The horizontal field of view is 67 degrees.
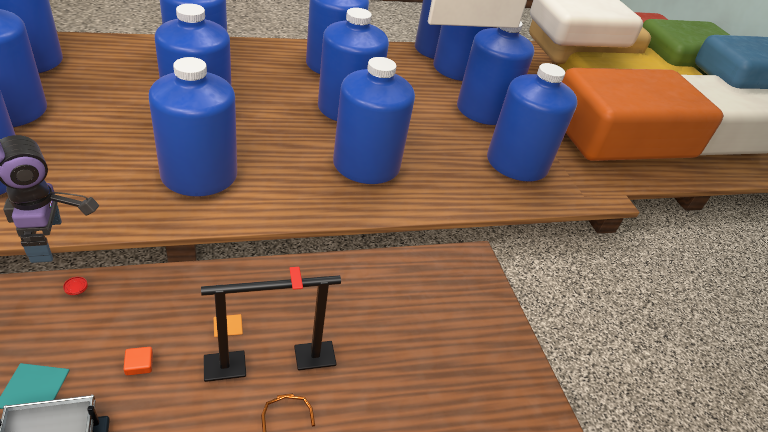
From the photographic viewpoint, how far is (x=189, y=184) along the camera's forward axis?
2.346 meters

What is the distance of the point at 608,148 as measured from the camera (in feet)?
9.446

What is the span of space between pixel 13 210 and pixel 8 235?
4.175 ft

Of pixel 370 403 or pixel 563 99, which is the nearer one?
pixel 370 403

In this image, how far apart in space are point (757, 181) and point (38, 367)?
3406 mm

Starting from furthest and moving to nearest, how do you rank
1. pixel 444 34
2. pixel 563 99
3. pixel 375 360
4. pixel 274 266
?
pixel 444 34, pixel 563 99, pixel 274 266, pixel 375 360

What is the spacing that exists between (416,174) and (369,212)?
1.230 feet

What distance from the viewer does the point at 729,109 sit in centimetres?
299.3

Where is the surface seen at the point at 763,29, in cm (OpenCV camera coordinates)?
(242.3, -119.1, 369.8)

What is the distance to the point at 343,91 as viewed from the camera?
241.4cm

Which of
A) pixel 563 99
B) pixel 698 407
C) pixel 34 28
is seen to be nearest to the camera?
pixel 698 407

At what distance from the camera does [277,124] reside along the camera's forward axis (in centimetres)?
288.0

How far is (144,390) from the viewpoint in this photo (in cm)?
109.2

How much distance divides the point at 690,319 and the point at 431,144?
1.433m

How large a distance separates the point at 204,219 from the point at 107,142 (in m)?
0.672

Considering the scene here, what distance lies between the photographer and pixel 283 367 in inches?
46.08

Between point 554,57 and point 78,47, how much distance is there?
267.5cm

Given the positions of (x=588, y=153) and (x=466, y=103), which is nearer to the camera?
(x=588, y=153)

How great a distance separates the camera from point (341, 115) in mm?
2476

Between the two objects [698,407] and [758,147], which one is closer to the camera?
[698,407]

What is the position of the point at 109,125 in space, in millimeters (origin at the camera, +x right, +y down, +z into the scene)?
(-1270, -419, 2680)

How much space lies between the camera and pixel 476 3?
99.29 inches

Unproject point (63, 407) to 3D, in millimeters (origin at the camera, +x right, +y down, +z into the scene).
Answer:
(-553, 331, 1000)
